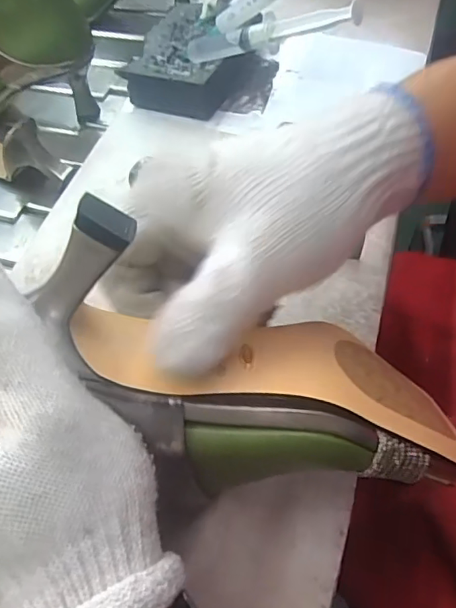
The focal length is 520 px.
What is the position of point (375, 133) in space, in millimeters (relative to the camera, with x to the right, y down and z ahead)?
(60, -69, 218)

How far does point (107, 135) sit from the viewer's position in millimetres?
441

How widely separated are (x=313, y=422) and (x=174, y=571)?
0.245ft

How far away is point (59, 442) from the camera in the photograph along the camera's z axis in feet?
0.517

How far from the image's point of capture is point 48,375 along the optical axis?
6.54 inches

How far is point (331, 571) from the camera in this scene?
24.5cm

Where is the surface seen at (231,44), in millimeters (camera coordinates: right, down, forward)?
(2, -203, 420)

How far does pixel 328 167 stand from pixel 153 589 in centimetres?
16.6

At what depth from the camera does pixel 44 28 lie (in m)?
0.478

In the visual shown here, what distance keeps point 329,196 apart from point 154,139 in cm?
27.2

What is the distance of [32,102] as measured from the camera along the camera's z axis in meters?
0.588

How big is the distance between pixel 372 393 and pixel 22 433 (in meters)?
0.140

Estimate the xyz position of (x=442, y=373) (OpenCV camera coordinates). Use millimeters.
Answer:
(193, 63, 471)

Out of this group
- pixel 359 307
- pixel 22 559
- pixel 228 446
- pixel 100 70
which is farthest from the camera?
pixel 100 70

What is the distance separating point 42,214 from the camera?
0.483 meters

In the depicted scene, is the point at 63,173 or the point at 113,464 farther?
the point at 63,173

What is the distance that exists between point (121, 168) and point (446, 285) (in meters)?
0.323

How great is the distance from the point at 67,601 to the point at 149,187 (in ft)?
0.508

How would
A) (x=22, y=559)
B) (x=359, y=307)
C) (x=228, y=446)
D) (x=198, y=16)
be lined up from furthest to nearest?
1. (x=198, y=16)
2. (x=359, y=307)
3. (x=228, y=446)
4. (x=22, y=559)

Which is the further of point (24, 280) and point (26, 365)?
point (24, 280)

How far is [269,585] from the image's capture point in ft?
0.786

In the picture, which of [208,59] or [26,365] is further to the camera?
[208,59]

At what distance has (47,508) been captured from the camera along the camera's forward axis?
6.04 inches
